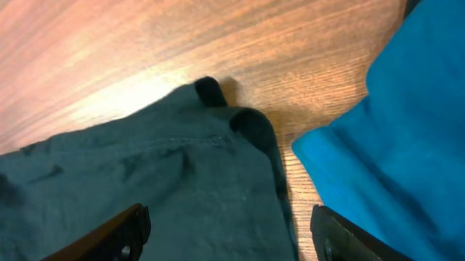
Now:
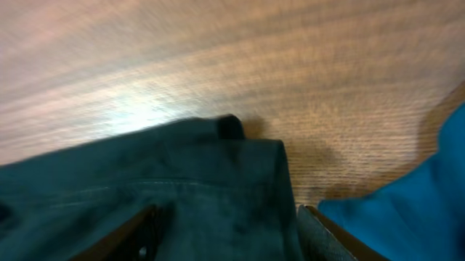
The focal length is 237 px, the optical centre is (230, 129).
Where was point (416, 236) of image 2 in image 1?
[352, 150]
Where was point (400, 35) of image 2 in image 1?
[337, 14]
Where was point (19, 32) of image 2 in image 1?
[61, 55]
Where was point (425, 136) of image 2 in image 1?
[360, 84]
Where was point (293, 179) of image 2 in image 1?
[274, 130]
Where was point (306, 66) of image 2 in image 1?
[274, 46]
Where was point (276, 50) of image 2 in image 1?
[252, 38]
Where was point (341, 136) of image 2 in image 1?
[303, 93]
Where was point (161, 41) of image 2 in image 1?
[169, 45]
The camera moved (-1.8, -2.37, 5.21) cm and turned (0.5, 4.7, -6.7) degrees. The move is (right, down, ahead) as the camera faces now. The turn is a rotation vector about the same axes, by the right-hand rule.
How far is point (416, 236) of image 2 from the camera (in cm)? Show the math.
Same point in image 1: (352, 150)
Lens distortion: small
With the camera's turn undone = (352, 150) rotated by (-0.5, -4.7, 6.7) degrees = (325, 164)
Parallax in x = 325 − 416 = -91 px
Pixels from centre = 325 − 230 = 95 px
Depth = (focal length × move right − pixels from centre × move ahead) / parallax = (237 × (-1.8) − 95 × 5.21) / (-91) = (-426.6 − 494.95) / (-91) = -921.55 / (-91) = 10.1 cm
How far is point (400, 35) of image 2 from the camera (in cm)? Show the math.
Same point in image 1: (337, 14)
Lens distortion: small
With the camera's turn undone = (337, 14) rotated by (-0.5, -4.7, 6.7) degrees = (326, 32)
Parallax in x = 326 − 400 = -74 px
Pixels from centre = 326 − 230 = 96 px
Depth = (focal length × move right − pixels from centre × move ahead) / parallax = (237 × (-1.8) − 96 × 5.21) / (-74) = (-426.6 − 500.16) / (-74) = -926.76 / (-74) = 12.5 cm
